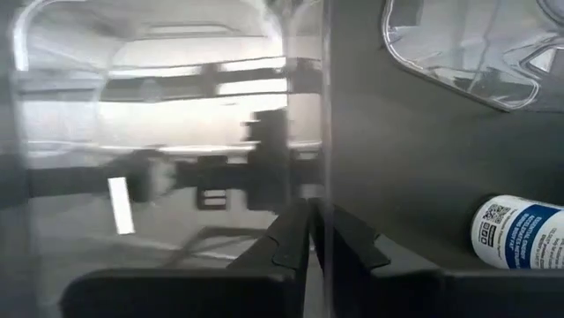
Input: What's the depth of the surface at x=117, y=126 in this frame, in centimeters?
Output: 17.8 cm
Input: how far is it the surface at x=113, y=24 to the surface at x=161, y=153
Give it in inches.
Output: 3.2 in
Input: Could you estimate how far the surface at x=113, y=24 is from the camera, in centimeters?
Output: 16.9 cm
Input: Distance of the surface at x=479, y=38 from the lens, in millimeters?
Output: 210 mm
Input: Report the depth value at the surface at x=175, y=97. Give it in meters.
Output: 0.182 m
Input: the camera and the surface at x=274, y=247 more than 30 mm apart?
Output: yes
